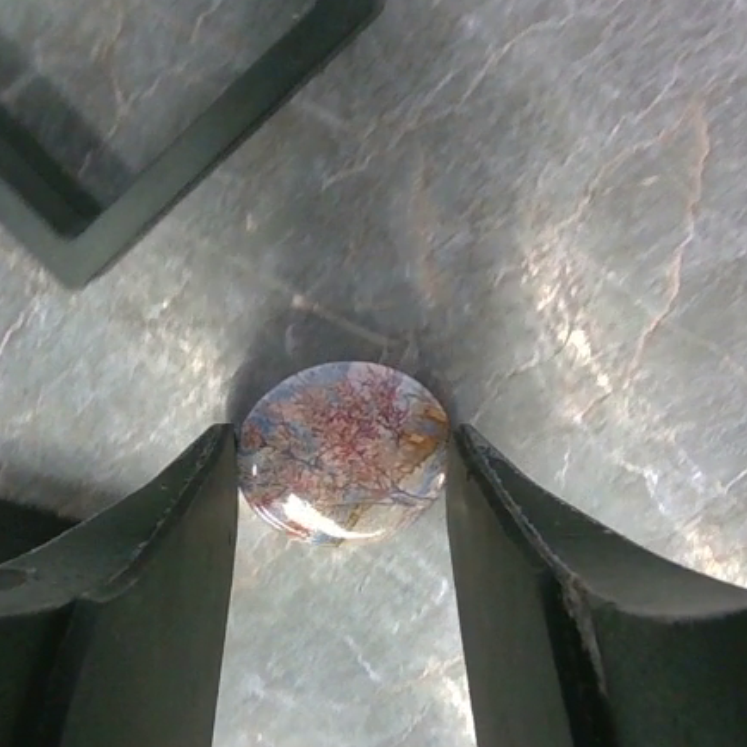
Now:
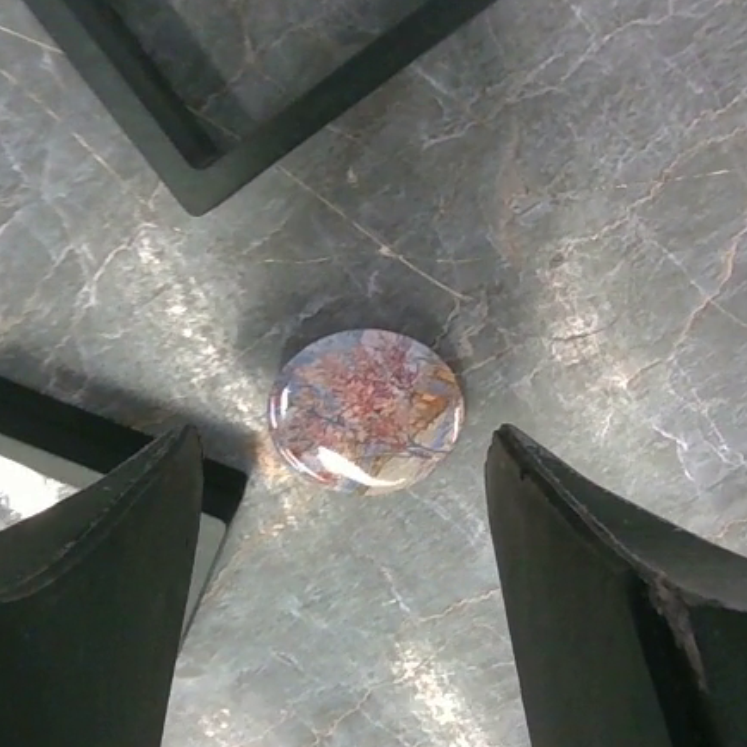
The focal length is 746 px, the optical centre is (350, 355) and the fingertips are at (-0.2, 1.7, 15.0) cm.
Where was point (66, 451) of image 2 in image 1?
out of view
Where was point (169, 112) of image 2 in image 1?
[35, 179]
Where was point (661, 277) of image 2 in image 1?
[603, 300]
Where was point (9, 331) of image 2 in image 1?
out of view
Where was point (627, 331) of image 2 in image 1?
[573, 361]
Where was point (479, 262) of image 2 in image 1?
[401, 303]
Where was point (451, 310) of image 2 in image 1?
[379, 357]
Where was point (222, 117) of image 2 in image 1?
[103, 176]
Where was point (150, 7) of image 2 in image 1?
[10, 70]
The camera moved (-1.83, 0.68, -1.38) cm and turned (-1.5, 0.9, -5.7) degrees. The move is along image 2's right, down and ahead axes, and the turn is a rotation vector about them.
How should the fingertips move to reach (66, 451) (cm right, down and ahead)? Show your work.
Match in image 1: out of view, so can't triangulate
Depth by eye ≈ 16.4 cm
Right of the camera = (x − centre x) × depth ÷ focal length = (66 − 350) × 16.4 ÷ 746 = -6.2 cm
Down from the camera = (y − centre y) × depth ÷ focal length = (451 − 355) × 16.4 ÷ 746 = 2.1 cm
Offset = (right, down, depth) − fingertips = (-6.2, 2.1, 16.4) − (-0.2, 1.7, 15.0) = (-6.0, 0.4, 1.4) cm
Would closing now pinch that exact spot? no
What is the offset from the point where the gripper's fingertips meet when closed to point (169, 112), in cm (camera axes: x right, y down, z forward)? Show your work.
Match in image 1: (35, 179)
Lens distortion: small
With the camera's turn undone = (35, 179) rotated by (1.5, -0.9, 5.7) degrees = (39, 126)
Shift in x = 39 − 169 = -130 px
Pixels from centre = 39 − 350 = -311 px
Depth = (focal length × move right − pixels from centre × move ahead) ÷ shift = (746 × (-1.83) − (-311) × (-1.38)) ÷ (-130) = (-1365.18 − 429.18) ÷ (-130) = -1794.36 ÷ (-130) = 13.8 cm
Right of the camera = (x − centre x) × depth ÷ focal length = (169 − 350) × 13.8 ÷ 746 = -3.3 cm
Down from the camera = (y − centre y) × depth ÷ focal length = (112 − 355) × 13.8 ÷ 746 = -4.5 cm
Offset = (right, down, depth) − fingertips = (-3.3, -4.5, 13.8) − (-0.2, 1.7, 15.0) = (-3.1, -6.2, -1.2) cm
Would closing now pinch that exact spot? no
